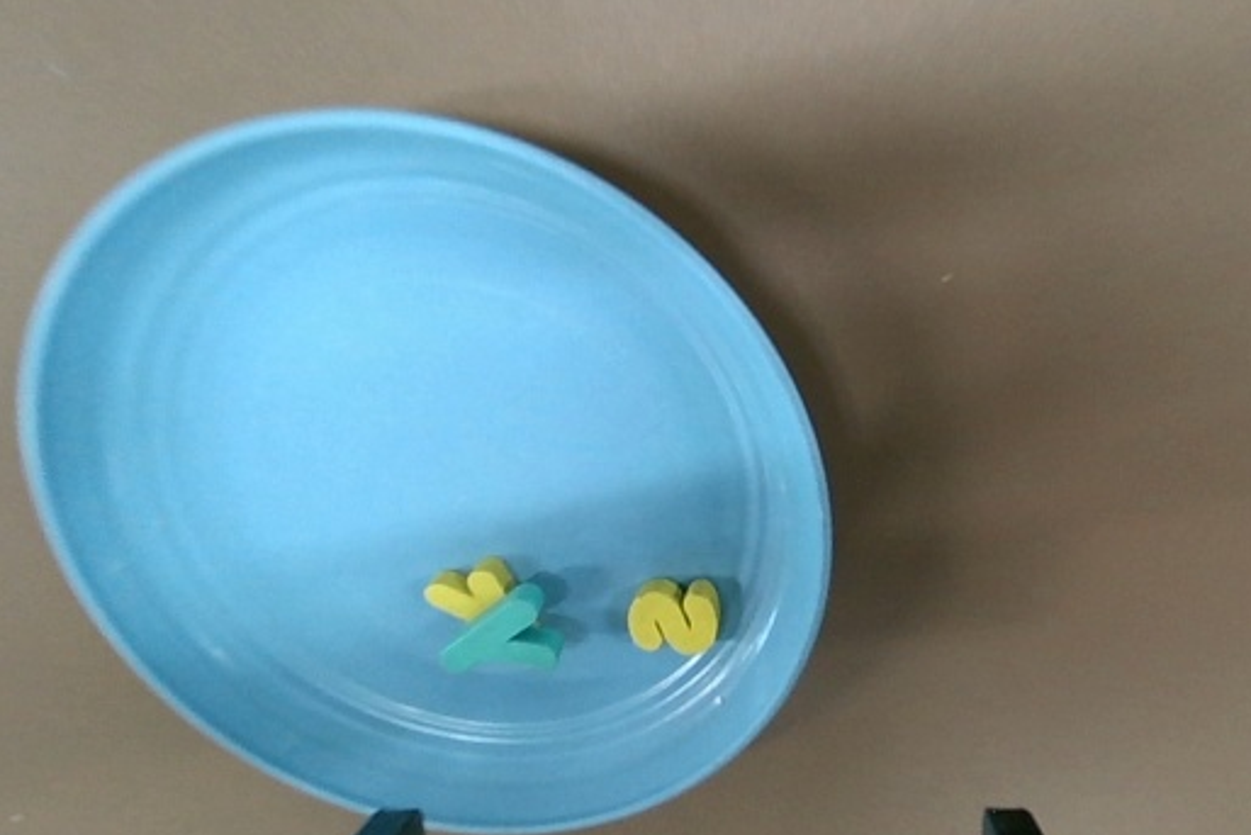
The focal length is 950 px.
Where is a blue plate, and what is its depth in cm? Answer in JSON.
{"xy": [351, 354], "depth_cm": 23.3}
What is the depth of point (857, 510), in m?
0.252
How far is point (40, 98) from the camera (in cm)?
21.6
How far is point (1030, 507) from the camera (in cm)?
25.0
